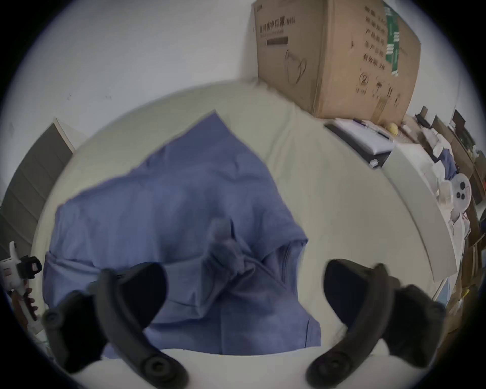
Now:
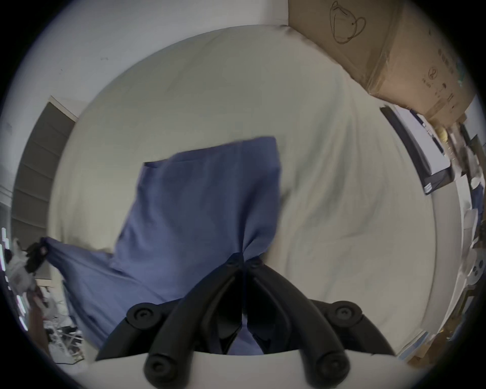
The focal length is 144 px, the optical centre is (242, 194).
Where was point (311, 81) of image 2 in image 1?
[267, 118]
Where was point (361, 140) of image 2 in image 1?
[302, 144]
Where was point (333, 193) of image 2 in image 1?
[283, 173]
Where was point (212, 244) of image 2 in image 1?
[202, 209]
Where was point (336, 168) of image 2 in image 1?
[284, 160]
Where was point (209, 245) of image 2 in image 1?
[199, 210]
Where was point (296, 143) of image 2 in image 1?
[255, 151]
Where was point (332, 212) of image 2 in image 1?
[284, 182]
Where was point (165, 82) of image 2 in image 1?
[165, 124]
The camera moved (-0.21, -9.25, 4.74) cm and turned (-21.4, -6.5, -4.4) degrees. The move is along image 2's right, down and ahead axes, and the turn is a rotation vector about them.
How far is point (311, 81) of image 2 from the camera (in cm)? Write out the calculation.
In image 1: (267, 118)
Lens distortion: too large to triangulate
Estimated depth ≈ 16.2 cm
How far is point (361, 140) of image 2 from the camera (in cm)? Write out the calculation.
In image 1: (302, 144)
Lens distortion: too large to triangulate
Estimated depth ≈ 12.8 cm
